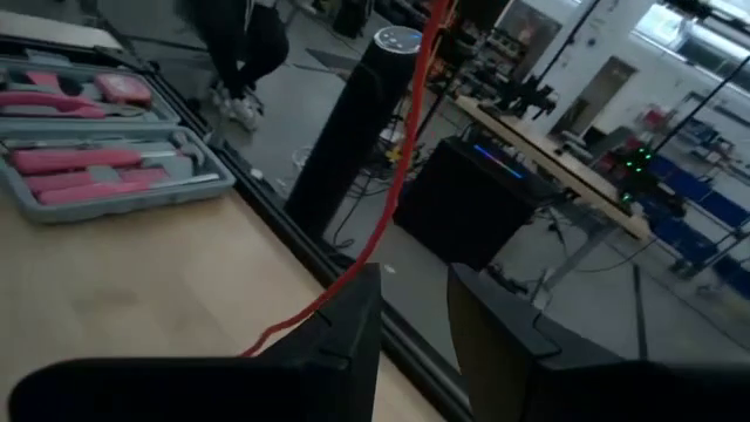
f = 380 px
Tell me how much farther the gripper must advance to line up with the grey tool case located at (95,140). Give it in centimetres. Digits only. 31.4
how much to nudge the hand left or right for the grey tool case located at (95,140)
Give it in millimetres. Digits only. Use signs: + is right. -319
